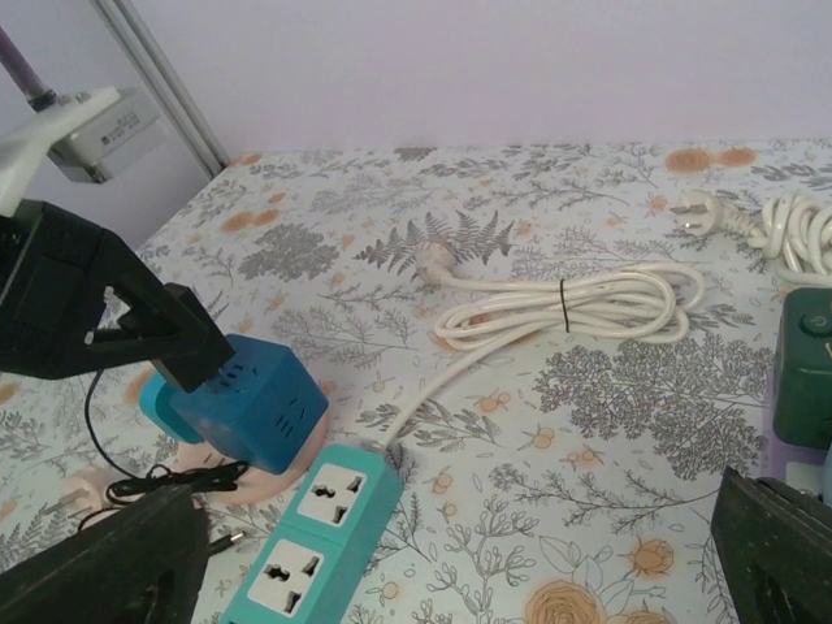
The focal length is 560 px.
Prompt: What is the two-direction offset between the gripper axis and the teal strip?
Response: 8.4 cm to the left / 16.8 cm down

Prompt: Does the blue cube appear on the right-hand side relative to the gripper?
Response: no

